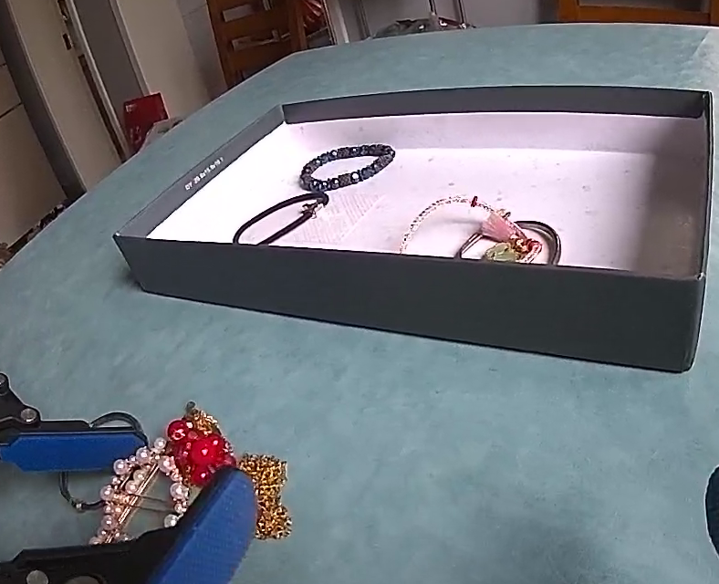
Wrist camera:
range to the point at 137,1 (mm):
2138
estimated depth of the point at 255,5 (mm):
1728
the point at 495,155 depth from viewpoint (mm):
326
